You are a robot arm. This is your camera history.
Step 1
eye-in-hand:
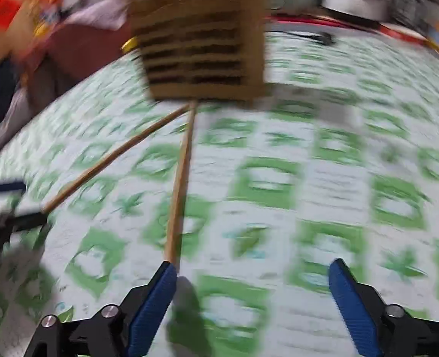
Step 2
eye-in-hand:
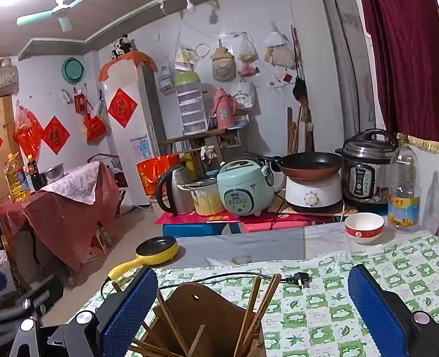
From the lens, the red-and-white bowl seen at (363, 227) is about 55cm away.
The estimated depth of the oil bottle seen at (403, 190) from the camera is 52cm.
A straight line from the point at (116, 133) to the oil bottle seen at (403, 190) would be 265cm long.
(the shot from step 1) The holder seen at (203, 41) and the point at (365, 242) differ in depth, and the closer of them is the point at (365, 242).
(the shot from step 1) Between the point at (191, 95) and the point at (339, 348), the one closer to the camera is the point at (339, 348).
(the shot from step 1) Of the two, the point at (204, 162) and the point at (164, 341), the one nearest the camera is the point at (164, 341).
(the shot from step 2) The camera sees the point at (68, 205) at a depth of 142cm.
